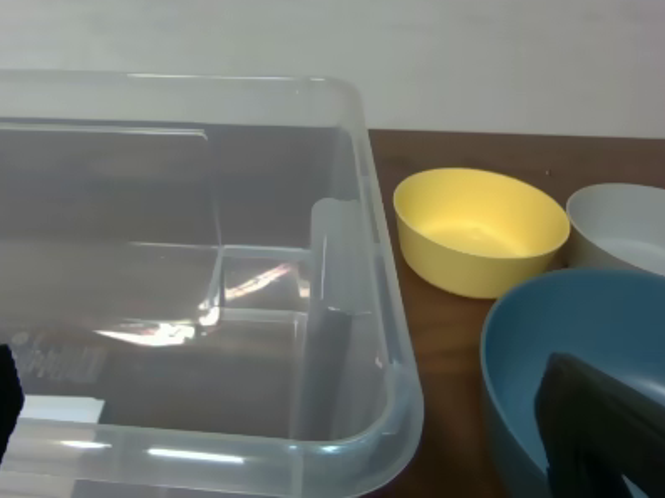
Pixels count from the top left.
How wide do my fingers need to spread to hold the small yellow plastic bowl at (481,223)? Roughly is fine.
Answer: 0.12 meters
